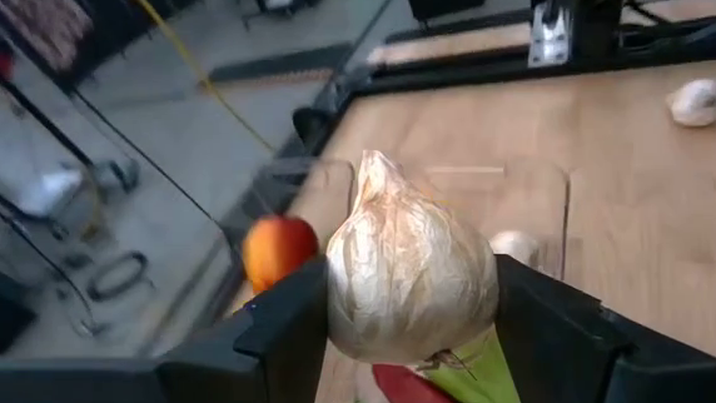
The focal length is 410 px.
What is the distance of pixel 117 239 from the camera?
2313 millimetres

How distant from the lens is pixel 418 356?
0.327 feet

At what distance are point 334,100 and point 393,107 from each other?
0.108 meters

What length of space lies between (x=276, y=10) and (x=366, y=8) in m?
1.339

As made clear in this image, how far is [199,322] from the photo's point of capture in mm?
432

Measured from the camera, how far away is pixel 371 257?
0.098 metres

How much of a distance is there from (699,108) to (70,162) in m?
3.519

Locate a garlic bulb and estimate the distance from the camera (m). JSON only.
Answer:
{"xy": [411, 278], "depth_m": 0.094}

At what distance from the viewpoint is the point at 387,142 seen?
580 mm

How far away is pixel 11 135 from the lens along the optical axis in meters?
2.721

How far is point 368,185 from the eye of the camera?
13.0 cm

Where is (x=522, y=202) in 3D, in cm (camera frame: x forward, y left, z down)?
(41.4, -17.1, 0.1)

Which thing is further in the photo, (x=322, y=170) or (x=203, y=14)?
(x=203, y=14)

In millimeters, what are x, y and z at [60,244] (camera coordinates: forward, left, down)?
(2486, 1779, 260)

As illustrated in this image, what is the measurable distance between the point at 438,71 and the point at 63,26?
15.057 feet

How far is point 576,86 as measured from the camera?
0.529 meters

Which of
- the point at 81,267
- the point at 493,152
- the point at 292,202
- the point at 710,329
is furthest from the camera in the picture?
the point at 81,267

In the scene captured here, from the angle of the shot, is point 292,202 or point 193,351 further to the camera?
point 292,202
